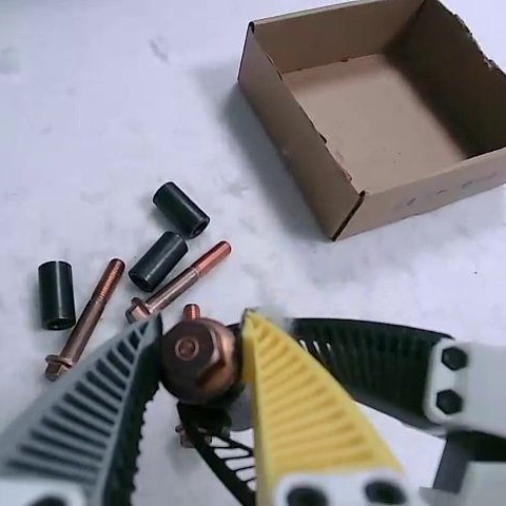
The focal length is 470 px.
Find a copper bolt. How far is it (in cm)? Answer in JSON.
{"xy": [198, 362], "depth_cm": 11.7}
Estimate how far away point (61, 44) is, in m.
0.350
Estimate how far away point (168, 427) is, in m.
0.238
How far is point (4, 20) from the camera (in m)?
0.355
